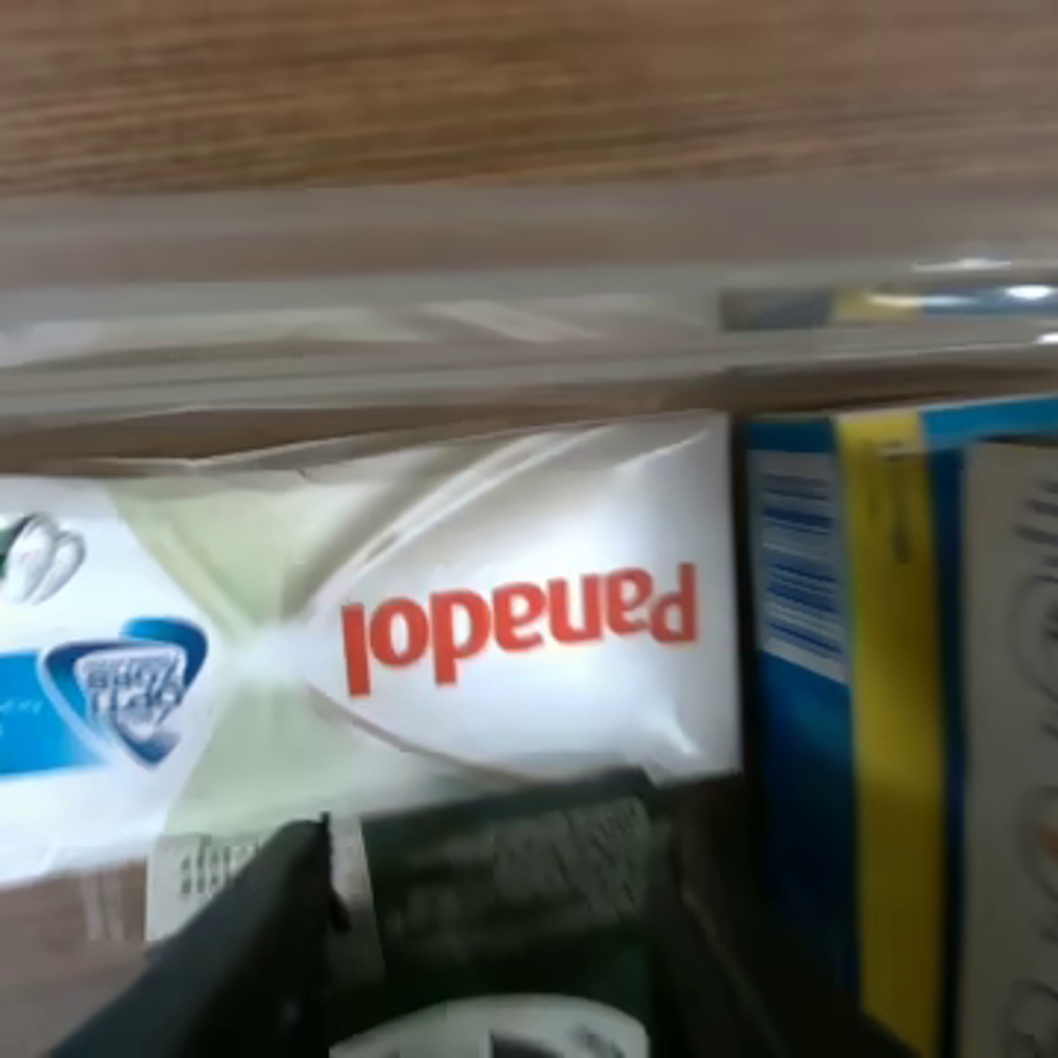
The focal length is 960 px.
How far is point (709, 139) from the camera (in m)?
0.153
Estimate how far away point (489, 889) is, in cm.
10.8
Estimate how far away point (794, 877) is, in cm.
14.4
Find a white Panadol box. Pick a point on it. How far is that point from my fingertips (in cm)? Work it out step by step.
Where the fingertips would meet: at (483, 869), depth ≈ 9.5 cm
White Panadol box: at (45, 659), depth ≈ 12.4 cm
Ahead = object depth - fingertip depth = 12.4 - 9.5 = 2.9 cm
Right of the fingertips ≈ -5.8 cm
Down from the fingertips ≈ -1.7 cm
Total distance = √(ahead² + right² + down²) = √(2.9² + (-5.8)² + (-1.7)²) = 6.7 cm
